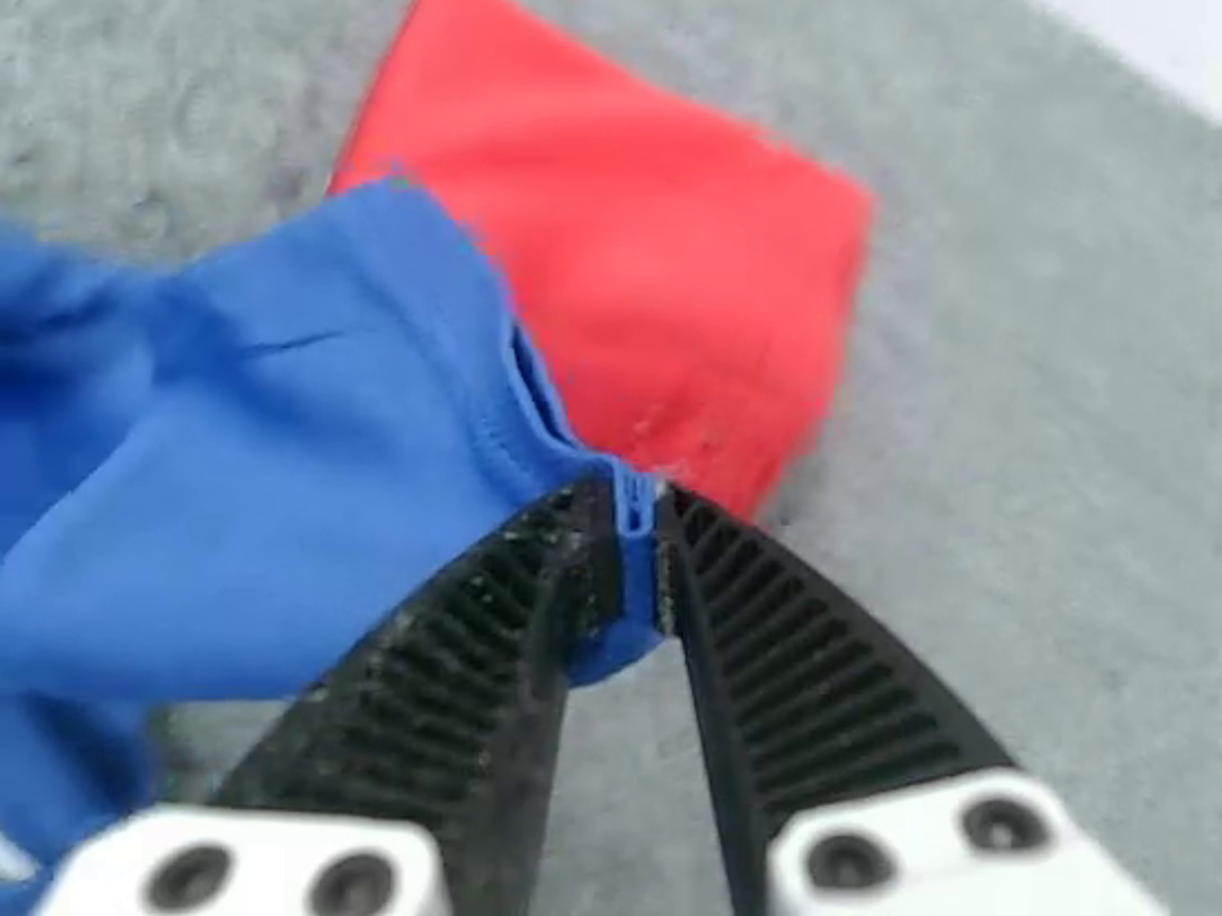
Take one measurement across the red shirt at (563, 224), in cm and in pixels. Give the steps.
Real size ≈ 15.8 cm
Edge pixels: (361, 113), (837, 376)
Size in pixels = √((837 - 361)² + (376 - 113)²) = 544 px
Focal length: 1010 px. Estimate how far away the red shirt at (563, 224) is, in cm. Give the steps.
Distance from the camera = focal length · real size / size in pixels = 1010 · 15.8 / 544 = 29.3 cm
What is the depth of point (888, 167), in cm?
40.4
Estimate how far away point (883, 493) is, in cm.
36.7
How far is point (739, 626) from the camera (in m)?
0.106
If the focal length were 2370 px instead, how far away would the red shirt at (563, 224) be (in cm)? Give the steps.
Distance from the camera = focal length · real size / size in pixels = 2370 · 15.8 / 544 = 68.8 cm
